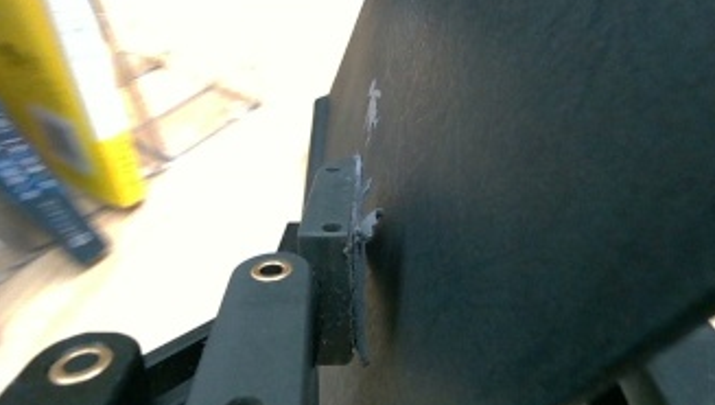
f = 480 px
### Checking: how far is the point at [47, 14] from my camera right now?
~7.4in

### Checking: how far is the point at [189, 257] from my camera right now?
~9.0in

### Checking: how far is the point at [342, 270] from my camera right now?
~3.5in

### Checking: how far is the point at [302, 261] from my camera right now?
~3.2in

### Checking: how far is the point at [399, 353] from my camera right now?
~3.2in

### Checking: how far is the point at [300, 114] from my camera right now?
~12.2in

